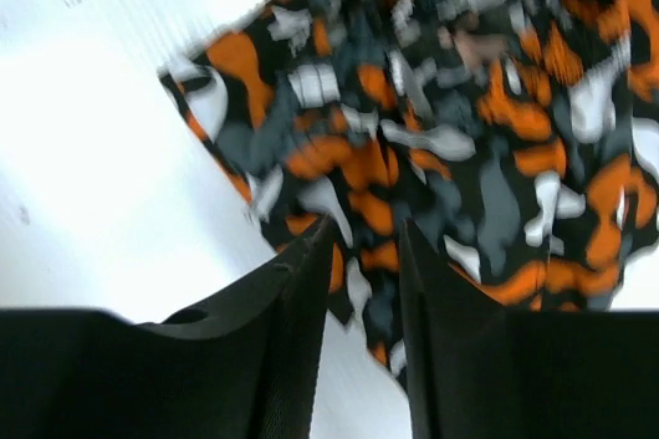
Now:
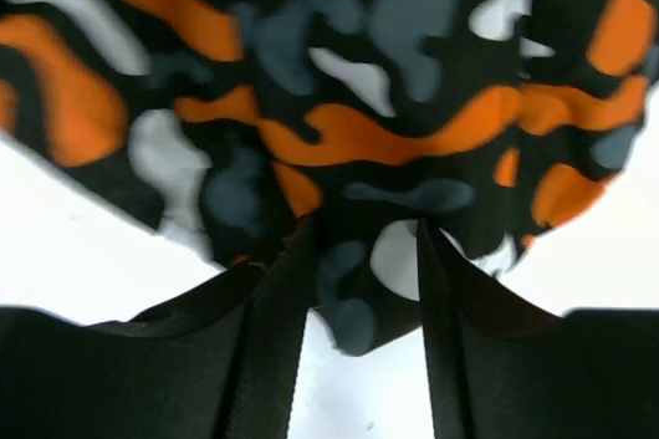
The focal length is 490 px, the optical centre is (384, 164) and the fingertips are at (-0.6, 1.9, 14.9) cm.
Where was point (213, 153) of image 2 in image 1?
[372, 284]
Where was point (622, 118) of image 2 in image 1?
[603, 285]
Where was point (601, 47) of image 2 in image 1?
[591, 250]
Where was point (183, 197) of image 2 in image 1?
[360, 310]
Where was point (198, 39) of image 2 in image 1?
[372, 221]
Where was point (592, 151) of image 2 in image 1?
[586, 301]
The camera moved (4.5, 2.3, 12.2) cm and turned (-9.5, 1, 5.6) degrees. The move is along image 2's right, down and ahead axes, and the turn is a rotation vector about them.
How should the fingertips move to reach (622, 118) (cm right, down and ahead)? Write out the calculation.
In image 1: (603, 285)
Lens distortion: small
With the camera's turn undone = (603, 285) rotated by (9.5, -1, -5.6) degrees = (594, 180)
Shift in y = 180 - 118 = 62 px
Pixels from centre = 180 - 164 = 16 px
Depth = (focal length × move down - pixels from centre × move ahead) / shift = (490 × 2.3 - 16 × 12.2) / 62 = (1127 - 195.2) / 62 = 931.8 / 62 = 15.0 cm
Right of the camera = (x - centre x) × depth / focal length = (622 - 384) × 15.0 / 490 = 7.3 cm
Down from the camera = (y - centre y) × depth / focal length = (118 - 164) × 15.0 / 490 = -1.4 cm
From the fingertips = (right, down, depth) - fingertips = (7.3, -1.4, 15.0) - (-0.6, 1.9, 14.9) = (7.9, -3.3, 0.1) cm
Would the fingertips close on that exact spot? no
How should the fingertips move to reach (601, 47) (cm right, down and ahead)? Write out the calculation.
In image 1: (591, 250)
Lens distortion: small
With the camera's turn undone = (591, 250) rotated by (9.5, -1, -5.6) degrees = (582, 148)
Shift in y = 148 - 47 = 101 px
Pixels from centre = 148 - 164 = -16 px
Depth = (focal length × move down - pixels from centre × move ahead) / shift = (490 × 2.3 - (-16) × 12.2) / 101 = (1127 - (-195.2)) / 101 = 1322.2 / 101 = 13.1 cm
Right of the camera = (x - centre x) × depth / focal length = (601 - 384) × 13.1 / 490 = 5.8 cm
Down from the camera = (y - centre y) × depth / focal length = (47 - 164) × 13.1 / 490 = -3.1 cm
From the fingertips = (right, down, depth) - fingertips = (5.8, -3.1, 13.1) - (-0.6, 1.9, 14.9) = (6.4, -5.0, -1.8) cm
Would the fingertips close on that exact spot? no
